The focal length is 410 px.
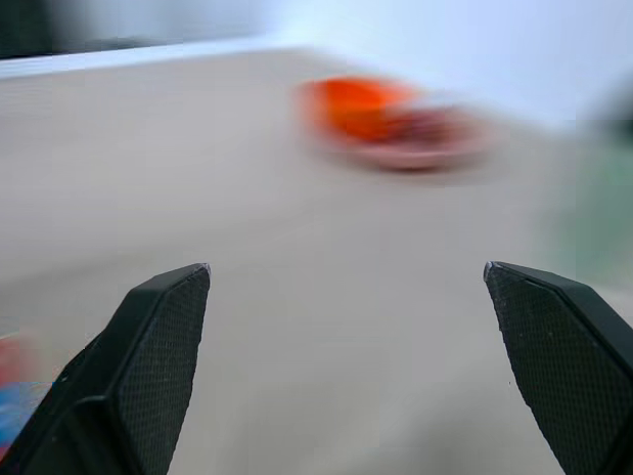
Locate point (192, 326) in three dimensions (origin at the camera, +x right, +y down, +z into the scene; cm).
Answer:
(-2.7, 2.0, 8.9)

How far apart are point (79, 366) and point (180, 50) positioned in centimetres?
90.8

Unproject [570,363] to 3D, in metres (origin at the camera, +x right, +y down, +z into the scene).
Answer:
(0.044, 0.022, 0.071)

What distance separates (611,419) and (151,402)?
2.85 inches

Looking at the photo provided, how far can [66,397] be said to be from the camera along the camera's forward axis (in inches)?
2.22

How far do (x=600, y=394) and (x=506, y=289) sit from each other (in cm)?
3.1

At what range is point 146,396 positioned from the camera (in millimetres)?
64

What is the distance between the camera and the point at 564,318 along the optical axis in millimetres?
72

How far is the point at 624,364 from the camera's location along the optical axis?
6.1cm

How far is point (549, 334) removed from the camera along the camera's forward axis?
0.077m

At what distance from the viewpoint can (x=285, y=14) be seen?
0.863 meters

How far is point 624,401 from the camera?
61 millimetres

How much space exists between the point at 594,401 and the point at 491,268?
40 millimetres

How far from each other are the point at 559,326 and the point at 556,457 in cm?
2.4

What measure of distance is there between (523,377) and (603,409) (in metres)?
0.023

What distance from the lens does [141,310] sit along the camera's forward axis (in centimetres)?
6.9

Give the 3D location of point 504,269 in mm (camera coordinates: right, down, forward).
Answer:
(44, 8, 94)

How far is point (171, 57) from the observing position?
0.815 metres
